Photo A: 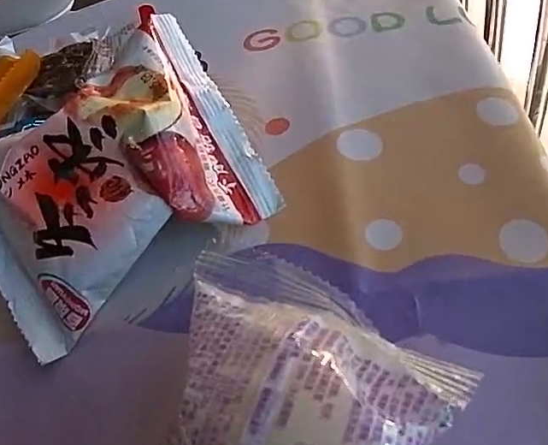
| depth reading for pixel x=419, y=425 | 102 millimeters |
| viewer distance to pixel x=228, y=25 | 276 millimeters |
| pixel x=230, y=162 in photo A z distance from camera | 188 millimeters |
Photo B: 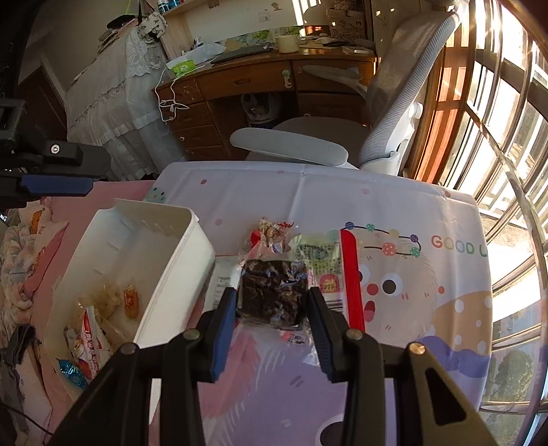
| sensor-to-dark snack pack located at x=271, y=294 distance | 111 millimeters |
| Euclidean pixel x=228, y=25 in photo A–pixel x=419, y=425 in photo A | 238 millimeters |
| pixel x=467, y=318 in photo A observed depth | 148 millimeters |
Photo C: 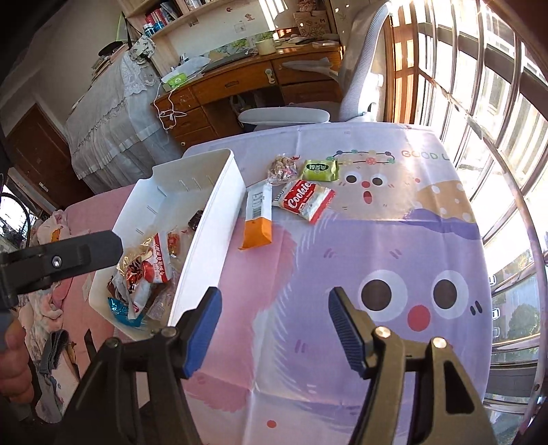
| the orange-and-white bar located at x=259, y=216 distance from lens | 305 millimeters |
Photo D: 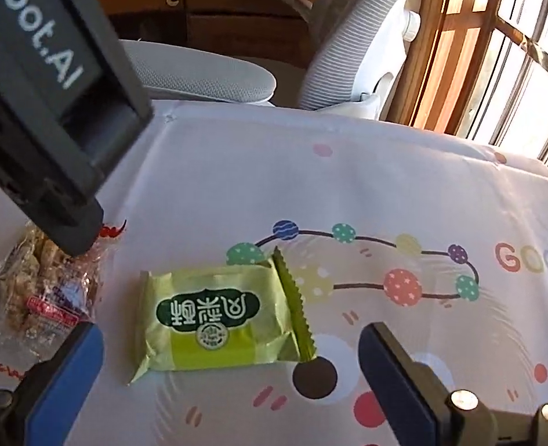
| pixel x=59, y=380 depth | 72 millimeters |
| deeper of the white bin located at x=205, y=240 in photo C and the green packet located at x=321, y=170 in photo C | The green packet |
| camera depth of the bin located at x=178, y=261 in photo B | 212 millimeters |
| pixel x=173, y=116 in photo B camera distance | 1079 millimeters |
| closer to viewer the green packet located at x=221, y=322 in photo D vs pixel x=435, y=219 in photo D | The green packet located at x=221, y=322 in photo D |
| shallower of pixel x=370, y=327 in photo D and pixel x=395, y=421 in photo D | Pixel x=395, y=421 in photo D |
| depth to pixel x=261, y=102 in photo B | 1318 millimeters |
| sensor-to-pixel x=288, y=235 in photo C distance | 306 millimeters |
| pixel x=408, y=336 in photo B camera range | 186 millimeters |
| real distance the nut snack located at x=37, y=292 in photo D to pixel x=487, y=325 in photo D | 199 millimeters |
